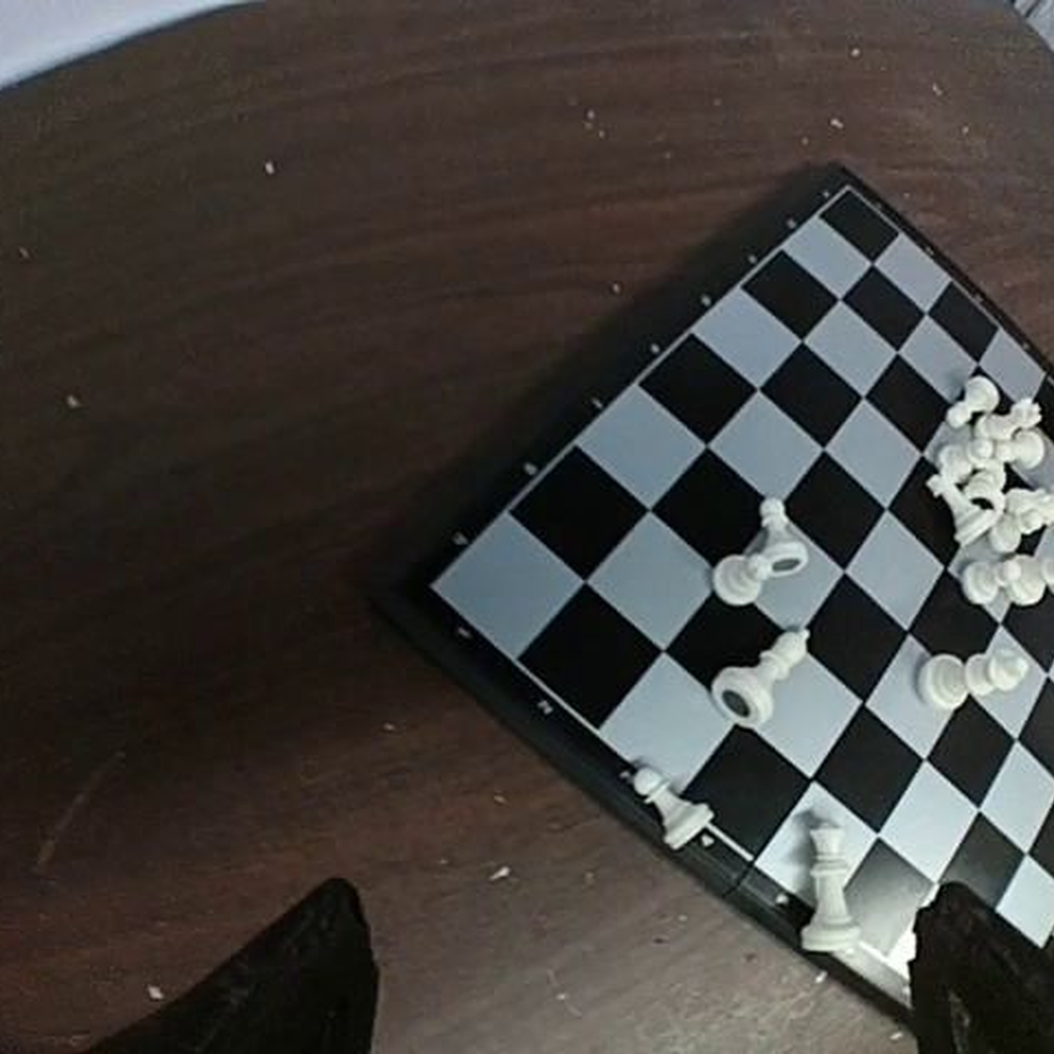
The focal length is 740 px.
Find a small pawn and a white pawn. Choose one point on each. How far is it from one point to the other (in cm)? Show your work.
Small pawn: pixel (980, 394), depth ≈ 27.6 cm
White pawn: pixel (684, 817), depth ≈ 20.0 cm
Offset in the image plane ≈ 18.9 cm
Depth offset = 27.6 − 20.0 = 7.6 cm
Straight-line distance = √(offset in the image plane² + depth offset²) = √(18.9² + 7.6²) = 20.4 cm
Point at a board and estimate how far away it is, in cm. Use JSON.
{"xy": [795, 374], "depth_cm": 26.3}
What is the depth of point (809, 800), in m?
0.221
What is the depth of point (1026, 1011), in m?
0.063
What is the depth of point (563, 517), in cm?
22.6
